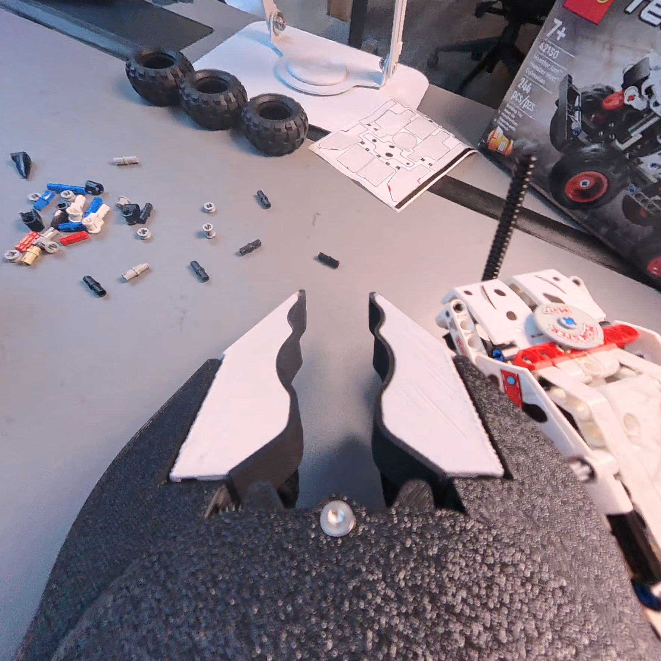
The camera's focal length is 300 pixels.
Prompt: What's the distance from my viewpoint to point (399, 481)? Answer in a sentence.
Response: From the lens, point (399, 481) is about 7.5 cm away.

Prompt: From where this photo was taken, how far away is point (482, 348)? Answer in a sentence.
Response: From where the picture was taken, point (482, 348) is about 11.6 cm away.

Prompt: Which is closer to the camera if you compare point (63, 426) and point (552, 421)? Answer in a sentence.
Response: Comparing point (63, 426) and point (552, 421), the smaller distance from the camera belongs to point (552, 421).

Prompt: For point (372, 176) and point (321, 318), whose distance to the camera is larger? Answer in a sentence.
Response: For point (372, 176) versus point (321, 318), the deeper object is point (372, 176).

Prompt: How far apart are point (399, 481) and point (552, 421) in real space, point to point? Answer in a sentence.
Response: Point (552, 421) lies at a distance from point (399, 481) of about 5.5 cm.

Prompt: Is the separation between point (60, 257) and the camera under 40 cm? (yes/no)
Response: yes

